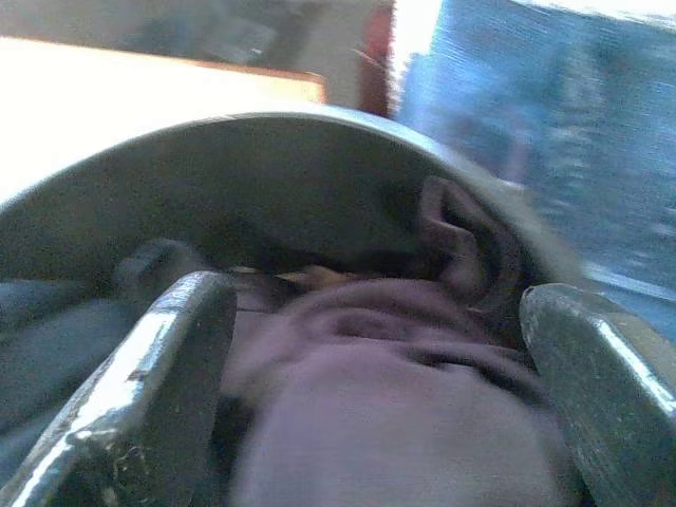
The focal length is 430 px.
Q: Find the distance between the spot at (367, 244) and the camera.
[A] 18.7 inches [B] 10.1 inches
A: B
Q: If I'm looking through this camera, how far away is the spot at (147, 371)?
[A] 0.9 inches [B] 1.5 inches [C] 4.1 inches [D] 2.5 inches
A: D
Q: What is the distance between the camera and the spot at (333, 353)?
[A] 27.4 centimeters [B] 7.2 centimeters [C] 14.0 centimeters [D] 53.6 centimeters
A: C
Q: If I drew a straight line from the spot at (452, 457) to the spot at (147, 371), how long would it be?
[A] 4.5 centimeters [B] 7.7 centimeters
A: B
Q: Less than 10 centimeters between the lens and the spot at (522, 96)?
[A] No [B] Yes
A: A
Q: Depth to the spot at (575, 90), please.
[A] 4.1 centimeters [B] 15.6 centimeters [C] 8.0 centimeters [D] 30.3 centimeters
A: D
